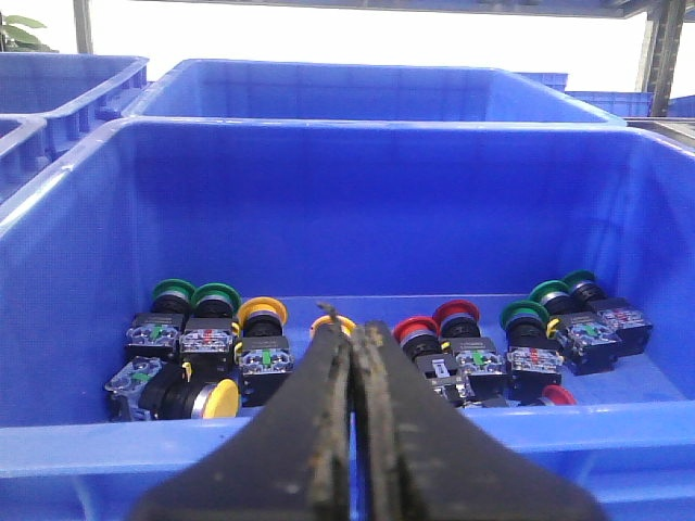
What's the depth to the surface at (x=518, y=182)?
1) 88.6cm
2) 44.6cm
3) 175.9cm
2) 44.6cm
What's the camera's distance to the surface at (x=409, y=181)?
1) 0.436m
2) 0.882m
1) 0.436m
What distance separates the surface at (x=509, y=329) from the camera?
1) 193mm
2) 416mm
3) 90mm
2) 416mm
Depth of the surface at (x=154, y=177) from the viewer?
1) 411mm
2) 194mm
1) 411mm
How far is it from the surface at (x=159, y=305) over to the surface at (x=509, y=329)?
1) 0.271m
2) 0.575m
1) 0.271m
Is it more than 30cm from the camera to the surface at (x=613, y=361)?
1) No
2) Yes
2) Yes
